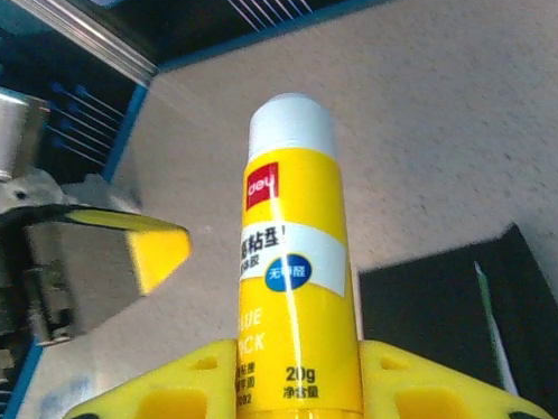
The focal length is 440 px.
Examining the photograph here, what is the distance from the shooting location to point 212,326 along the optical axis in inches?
19.62

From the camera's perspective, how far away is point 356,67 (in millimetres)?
508

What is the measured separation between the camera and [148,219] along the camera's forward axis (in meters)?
0.26

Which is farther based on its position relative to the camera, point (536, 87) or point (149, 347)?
point (149, 347)

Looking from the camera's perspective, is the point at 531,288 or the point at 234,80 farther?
the point at 234,80

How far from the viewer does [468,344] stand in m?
0.32

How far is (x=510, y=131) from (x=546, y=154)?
0.04m

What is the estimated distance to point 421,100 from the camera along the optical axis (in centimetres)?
43.1

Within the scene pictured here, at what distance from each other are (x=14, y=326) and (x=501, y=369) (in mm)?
294

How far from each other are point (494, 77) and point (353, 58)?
0.590ft

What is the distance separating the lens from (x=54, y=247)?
209 mm

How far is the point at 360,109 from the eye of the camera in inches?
18.85

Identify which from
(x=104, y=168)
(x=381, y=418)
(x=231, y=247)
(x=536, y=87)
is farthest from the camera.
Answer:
(x=104, y=168)

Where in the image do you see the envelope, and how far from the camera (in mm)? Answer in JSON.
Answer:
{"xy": [439, 305], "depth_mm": 342}

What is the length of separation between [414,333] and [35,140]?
11.58 inches

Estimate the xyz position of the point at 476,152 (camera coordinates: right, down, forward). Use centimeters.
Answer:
(17.1, -4.9, 37.1)

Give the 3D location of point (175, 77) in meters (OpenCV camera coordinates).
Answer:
(-0.190, -0.241, 0.805)

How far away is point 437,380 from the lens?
0.07 meters

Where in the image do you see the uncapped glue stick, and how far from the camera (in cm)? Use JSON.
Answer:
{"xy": [294, 254], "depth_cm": 8.7}
